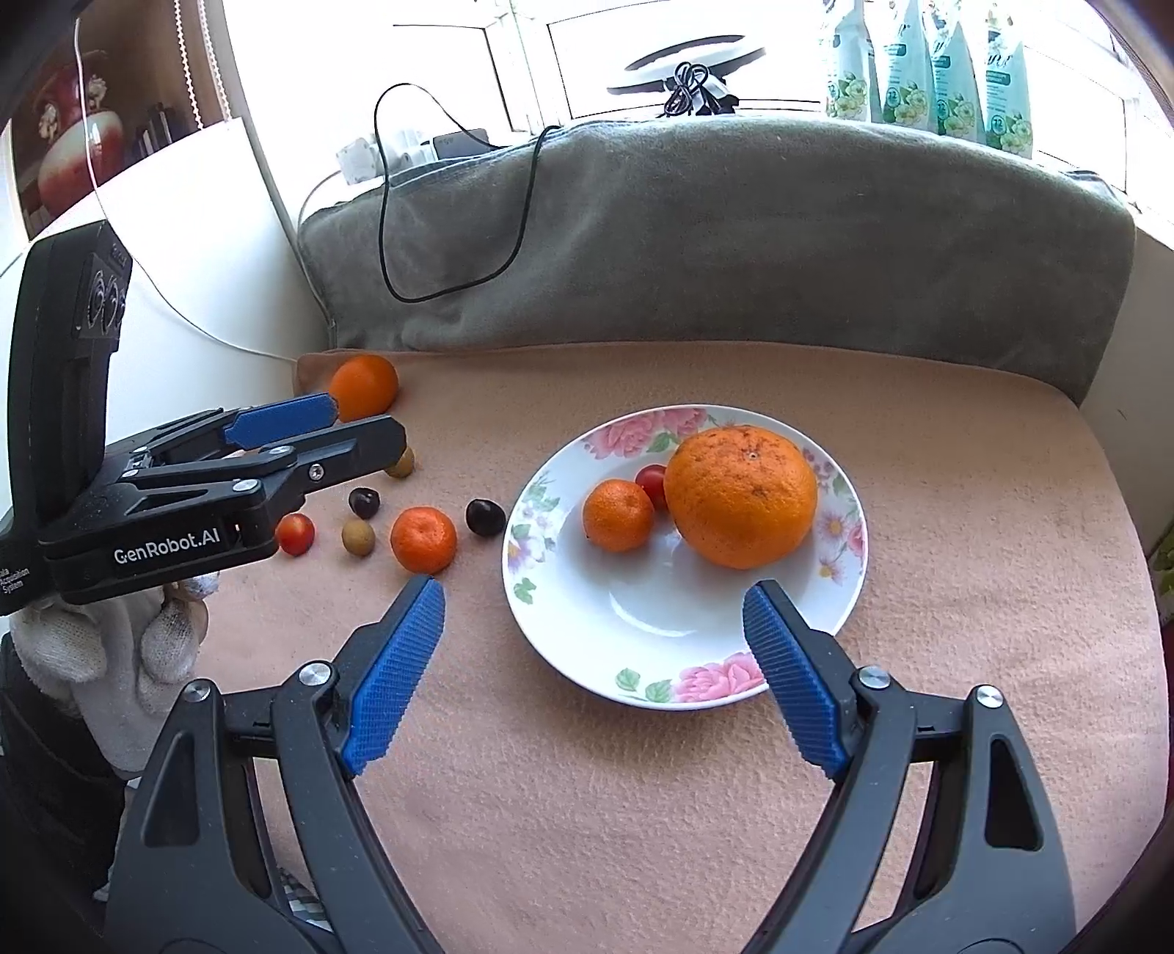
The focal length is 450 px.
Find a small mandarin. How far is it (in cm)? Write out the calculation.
Location: (618, 514)
Opposite edges: (581, 511), (654, 521)
Size in pixels = sqrt((654 - 581)^2 + (521 - 511)^2) = 74 px
True size ≈ 3.7 cm
Distance from the camera = focal length * true size / size in pixels = 450 * 3.7 / 74 = 22.5 cm
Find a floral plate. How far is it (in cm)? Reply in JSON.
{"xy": [646, 661], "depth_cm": 17.8}
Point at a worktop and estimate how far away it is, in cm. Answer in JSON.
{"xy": [661, 808], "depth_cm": 14.0}
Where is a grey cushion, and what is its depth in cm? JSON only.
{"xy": [734, 235], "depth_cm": 26.7}
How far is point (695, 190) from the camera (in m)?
0.253
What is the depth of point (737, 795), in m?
0.137
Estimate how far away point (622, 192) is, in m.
0.268
